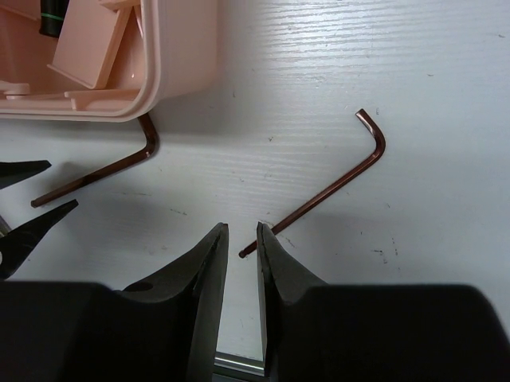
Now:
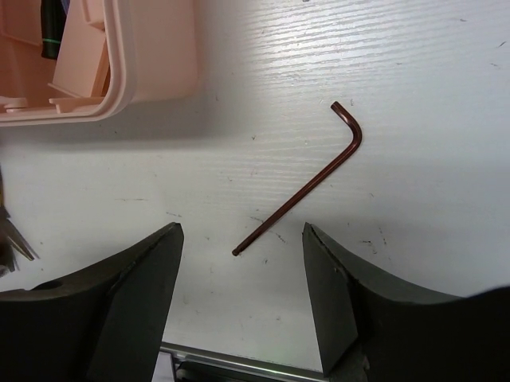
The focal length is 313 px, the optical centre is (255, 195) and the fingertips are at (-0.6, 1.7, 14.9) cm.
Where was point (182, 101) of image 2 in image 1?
[196, 94]
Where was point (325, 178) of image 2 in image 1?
[342, 186]
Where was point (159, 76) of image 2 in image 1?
[185, 72]
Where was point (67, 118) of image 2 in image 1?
[88, 117]
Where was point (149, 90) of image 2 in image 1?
[176, 87]
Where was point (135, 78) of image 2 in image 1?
[167, 77]
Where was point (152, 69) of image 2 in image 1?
[181, 65]
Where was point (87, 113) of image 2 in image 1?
[113, 113]
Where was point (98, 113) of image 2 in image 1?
[126, 114]
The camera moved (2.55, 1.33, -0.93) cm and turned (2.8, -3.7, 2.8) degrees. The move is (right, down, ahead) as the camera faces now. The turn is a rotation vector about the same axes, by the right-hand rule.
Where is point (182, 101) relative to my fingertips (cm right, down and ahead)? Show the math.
Match in image 1: (196, 94)
Lens distortion: small
Corrected for the turn = (196, 94) rotated by (-2.8, 3.7, -2.8) degrees = (213, 114)
Disparity in x = 213 - 182 = 31 px
Pixels from centre = 213 - 255 = -42 px
Depth = (focal length × move right - pixels from centre × move ahead) / disparity = (313 × 2.55 - (-42) × (-0.93)) / 31 = (798.15 - 39.06) / 31 = 759.09 / 31 = 24.5 cm
Right of the camera = (x - centre x) × depth / focal length = (182 - 255) × 24.5 / 313 = -5.7 cm
Down from the camera = (y - centre y) × depth / focal length = (101 - 195) × 24.5 / 313 = -7.4 cm
Offset = (right, down, depth) - fingertips = (-5.7, -7.4, 24.5) - (-0.6, 1.7, 14.9) = (-5.1, -9.1, 9.6) cm
If I closed now, would that point be between the fingertips? no
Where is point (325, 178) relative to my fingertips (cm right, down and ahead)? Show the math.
Match in image 1: (342, 186)
Lens distortion: small
Corrected for the turn = (342, 186) rotated by (-2.8, 3.7, -2.8) degrees = (364, 196)
Disparity in x = 364 - 325 = 39 px
Pixels from centre = 364 - 255 = 109 px
Depth = (focal length × move right - pixels from centre × move ahead) / disparity = (313 × 2.55 - 109 × (-0.93)) / 39 = (798.15 - (-101.37)) / 39 = 899.52 / 39 = 23.1 cm
Right of the camera = (x - centre x) × depth / focal length = (325 - 255) × 23.1 / 313 = 5.2 cm
Down from the camera = (y - centre y) × depth / focal length = (178 - 195) × 23.1 / 313 = -1.3 cm
Offset = (right, down, depth) - fingertips = (5.2, -1.3, 23.1) - (-0.6, 1.7, 14.9) = (5.8, -3.0, 8.2) cm
If I closed now, would that point be between the fingertips? no
